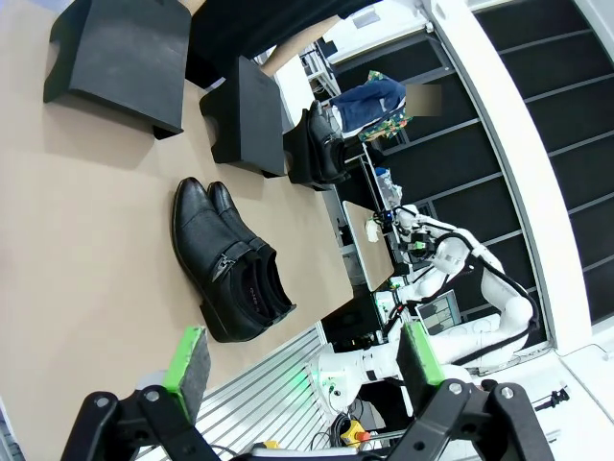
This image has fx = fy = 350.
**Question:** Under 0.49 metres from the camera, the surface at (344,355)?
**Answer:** no

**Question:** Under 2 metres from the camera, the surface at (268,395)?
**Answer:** yes

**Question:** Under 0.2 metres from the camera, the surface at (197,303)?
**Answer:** no

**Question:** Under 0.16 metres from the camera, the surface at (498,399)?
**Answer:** yes

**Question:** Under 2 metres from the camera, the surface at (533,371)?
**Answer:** no

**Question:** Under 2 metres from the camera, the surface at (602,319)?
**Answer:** no

